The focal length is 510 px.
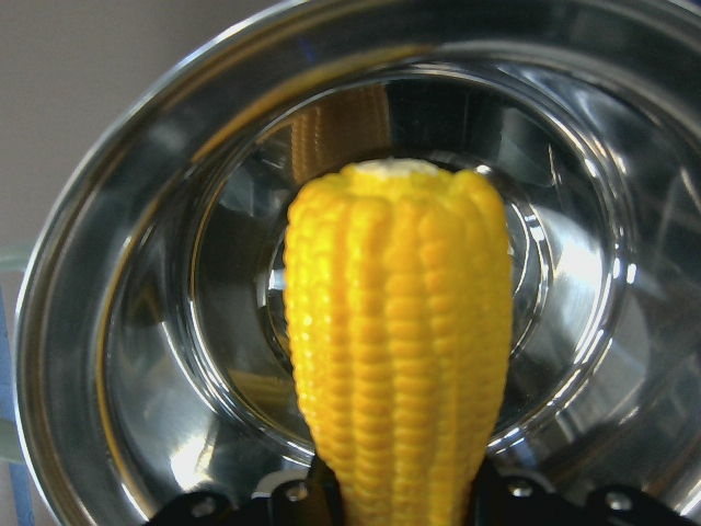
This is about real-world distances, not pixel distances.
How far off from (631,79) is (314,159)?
0.356ft

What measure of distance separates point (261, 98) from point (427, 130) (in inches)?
3.75

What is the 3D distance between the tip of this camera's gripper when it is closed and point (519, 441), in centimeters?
10.6

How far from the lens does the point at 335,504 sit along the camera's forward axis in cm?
11.7

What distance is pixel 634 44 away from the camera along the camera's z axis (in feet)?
0.389

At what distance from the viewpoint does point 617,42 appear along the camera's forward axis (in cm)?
11.9

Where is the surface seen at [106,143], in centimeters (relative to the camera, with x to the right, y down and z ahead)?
(-5.3, -2.5, 10.8)

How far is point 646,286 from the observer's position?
0.201 m

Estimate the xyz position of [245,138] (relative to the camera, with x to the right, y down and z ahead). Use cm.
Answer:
(-3.6, -4.1, 16.6)

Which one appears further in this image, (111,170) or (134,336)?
(134,336)

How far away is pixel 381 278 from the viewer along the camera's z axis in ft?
0.309

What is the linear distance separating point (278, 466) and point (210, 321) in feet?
0.233

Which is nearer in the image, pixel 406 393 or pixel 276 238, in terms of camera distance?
pixel 406 393

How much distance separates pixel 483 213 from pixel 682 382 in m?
0.145

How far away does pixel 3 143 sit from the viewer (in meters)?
0.233

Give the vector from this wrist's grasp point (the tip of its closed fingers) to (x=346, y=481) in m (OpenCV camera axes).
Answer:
(-0.014, -0.010, -0.048)

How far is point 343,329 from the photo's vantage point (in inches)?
3.87

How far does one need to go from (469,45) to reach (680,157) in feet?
0.277

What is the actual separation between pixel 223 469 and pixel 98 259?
11.6 centimetres

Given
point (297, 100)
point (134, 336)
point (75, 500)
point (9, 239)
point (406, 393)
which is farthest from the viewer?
point (9, 239)

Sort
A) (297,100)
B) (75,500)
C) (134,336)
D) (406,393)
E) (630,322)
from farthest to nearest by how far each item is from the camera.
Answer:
(630,322) → (134,336) → (75,500) → (297,100) → (406,393)

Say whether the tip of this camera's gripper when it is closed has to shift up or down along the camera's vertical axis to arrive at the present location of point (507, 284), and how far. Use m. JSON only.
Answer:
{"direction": "up", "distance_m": 0.054}

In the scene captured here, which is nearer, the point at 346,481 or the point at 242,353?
the point at 346,481

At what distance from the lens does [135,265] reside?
0.462 ft

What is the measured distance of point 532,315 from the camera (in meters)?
0.236

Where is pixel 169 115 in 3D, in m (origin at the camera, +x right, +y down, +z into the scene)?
(-0.040, -0.031, 0.108)

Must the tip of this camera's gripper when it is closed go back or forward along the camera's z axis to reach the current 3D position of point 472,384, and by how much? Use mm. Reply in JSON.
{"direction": "back", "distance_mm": 56}
